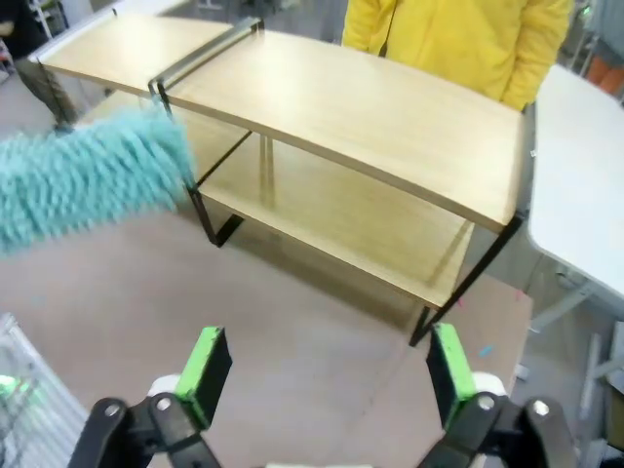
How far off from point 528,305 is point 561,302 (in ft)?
1.501

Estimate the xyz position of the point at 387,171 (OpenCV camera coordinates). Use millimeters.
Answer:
(67, -62, 304)

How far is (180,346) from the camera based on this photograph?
55.0 centimetres

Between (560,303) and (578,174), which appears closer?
(578,174)

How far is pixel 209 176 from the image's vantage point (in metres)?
0.539

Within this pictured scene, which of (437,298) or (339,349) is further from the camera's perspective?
(339,349)

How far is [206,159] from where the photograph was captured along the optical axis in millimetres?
562

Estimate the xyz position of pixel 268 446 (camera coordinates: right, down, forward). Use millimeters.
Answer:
(-67, 312, 469)

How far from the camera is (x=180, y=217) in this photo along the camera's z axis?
69.2 centimetres

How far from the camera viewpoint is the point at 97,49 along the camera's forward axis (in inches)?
18.33

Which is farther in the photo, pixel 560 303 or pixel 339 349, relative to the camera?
pixel 560 303

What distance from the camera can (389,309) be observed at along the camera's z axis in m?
0.596

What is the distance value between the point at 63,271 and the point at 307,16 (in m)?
3.127

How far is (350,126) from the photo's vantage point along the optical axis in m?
0.335

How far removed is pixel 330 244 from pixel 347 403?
0.833 feet

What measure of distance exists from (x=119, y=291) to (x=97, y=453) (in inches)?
24.42

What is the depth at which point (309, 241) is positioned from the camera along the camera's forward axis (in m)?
0.474

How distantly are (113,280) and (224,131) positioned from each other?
0.360 meters

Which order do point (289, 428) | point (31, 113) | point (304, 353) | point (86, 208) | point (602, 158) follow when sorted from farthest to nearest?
point (31, 113), point (602, 158), point (304, 353), point (289, 428), point (86, 208)

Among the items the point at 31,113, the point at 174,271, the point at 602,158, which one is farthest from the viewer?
the point at 31,113

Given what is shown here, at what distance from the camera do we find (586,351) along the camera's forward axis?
1401mm

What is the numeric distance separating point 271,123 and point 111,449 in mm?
317

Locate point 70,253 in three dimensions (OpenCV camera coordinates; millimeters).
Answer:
(-527, 26, 640)
